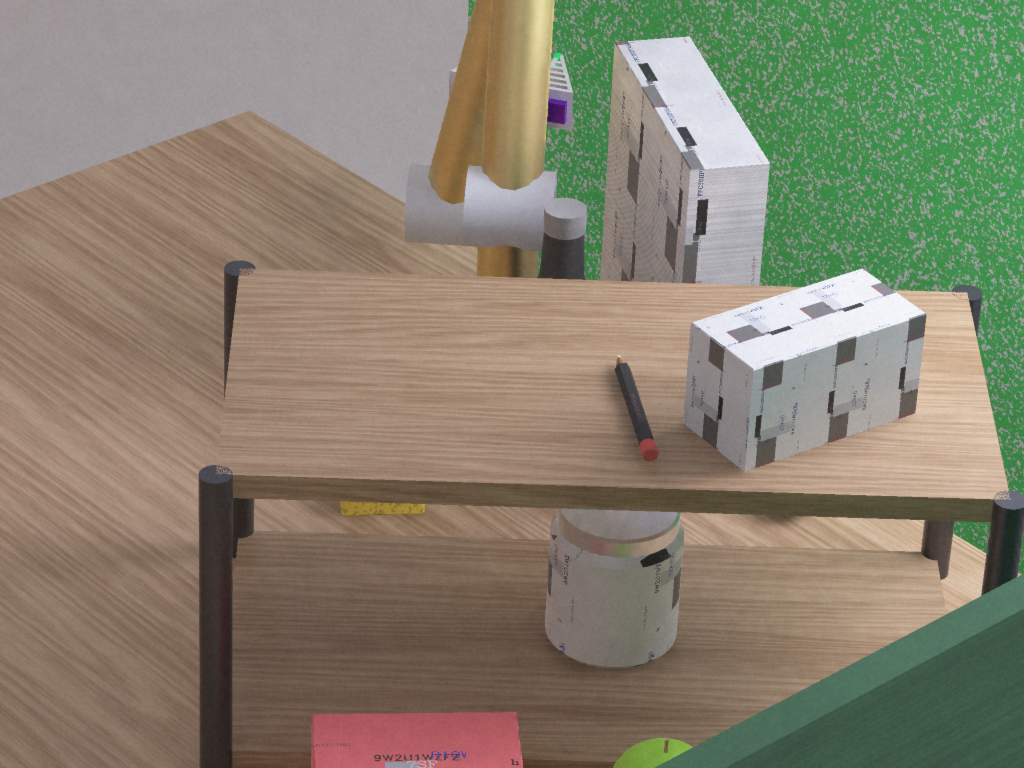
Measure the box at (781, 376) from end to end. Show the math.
Actual span ≈ 16.0 cm
Opposite edges: (684, 407), (924, 332)
Span in the image = √((924 − 684)² + (407 − 332)²) = 251 px
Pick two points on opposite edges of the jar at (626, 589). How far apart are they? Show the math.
Actual span ≈ 8.9 cm
Opposite edges: (547, 585), (679, 592)
Span in the image = √((679 − 547)² + (592 − 585)²) = 132 px
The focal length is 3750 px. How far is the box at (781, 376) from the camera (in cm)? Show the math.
Distance from the camera = focal length × actual span / span in the image = 3750 × 16.0 / 251 = 239.0 cm
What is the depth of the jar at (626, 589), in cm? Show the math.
Distance from the camera = focal length × actual span / span in the image = 3750 × 8.9 / 132 = 252.8 cm
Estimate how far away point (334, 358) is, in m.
2.442
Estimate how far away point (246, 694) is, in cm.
248.5
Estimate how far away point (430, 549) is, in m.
2.638
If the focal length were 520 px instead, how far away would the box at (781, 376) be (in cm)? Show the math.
Distance from the camera = focal length × actual span / span in the image = 520 × 16.0 / 251 = 33.1 cm
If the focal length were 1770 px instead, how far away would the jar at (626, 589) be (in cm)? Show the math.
Distance from the camera = focal length × actual span / span in the image = 1770 × 8.9 / 132 = 119.3 cm
